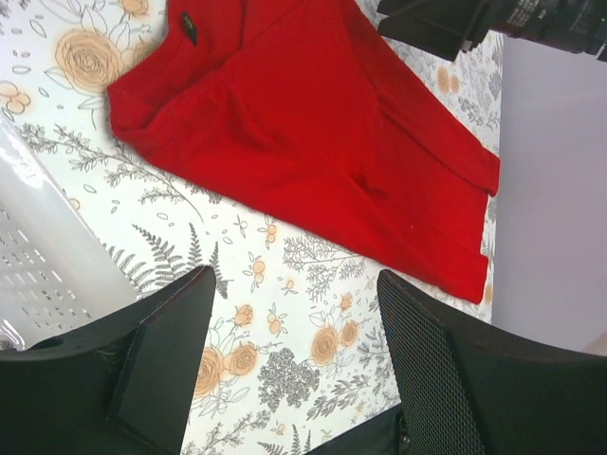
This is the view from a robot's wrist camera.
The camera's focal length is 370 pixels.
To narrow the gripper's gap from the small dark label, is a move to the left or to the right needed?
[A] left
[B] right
[A]
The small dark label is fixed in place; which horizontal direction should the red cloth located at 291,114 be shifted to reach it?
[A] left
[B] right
[A]
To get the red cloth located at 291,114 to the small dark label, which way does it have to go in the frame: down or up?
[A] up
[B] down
[A]
